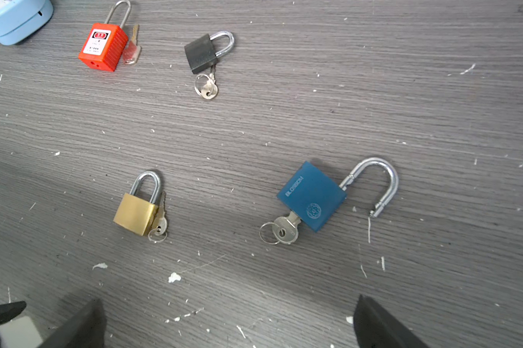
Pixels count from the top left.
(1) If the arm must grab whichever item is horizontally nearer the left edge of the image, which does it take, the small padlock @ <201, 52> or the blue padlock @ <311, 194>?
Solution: the small padlock
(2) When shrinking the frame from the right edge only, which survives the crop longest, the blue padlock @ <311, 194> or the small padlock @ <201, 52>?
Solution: the small padlock
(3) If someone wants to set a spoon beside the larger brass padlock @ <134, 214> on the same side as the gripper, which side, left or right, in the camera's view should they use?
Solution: right
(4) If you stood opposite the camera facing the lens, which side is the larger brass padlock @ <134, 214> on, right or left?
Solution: right
